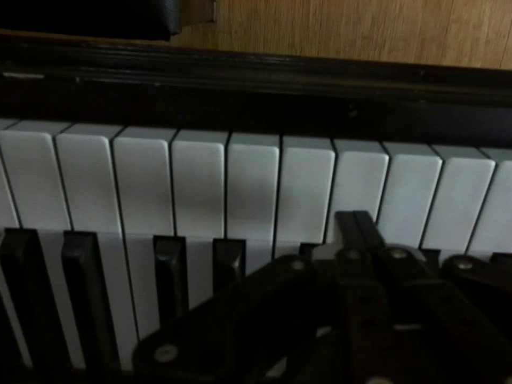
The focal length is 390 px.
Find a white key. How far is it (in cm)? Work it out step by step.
Location: (253, 148)
Endpoints: (226, 202), (275, 205)
Size in the image = √((275 − 226)² + (205 − 202)²) = 49 px
Physical size ≈ 2.2 cm
Distance from the camera = focal length × physical size / size in the image = 390 × 2.2 / 49 = 17.5 cm
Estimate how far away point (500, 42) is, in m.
0.844
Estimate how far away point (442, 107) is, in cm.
17.8
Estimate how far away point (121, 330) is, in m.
0.211
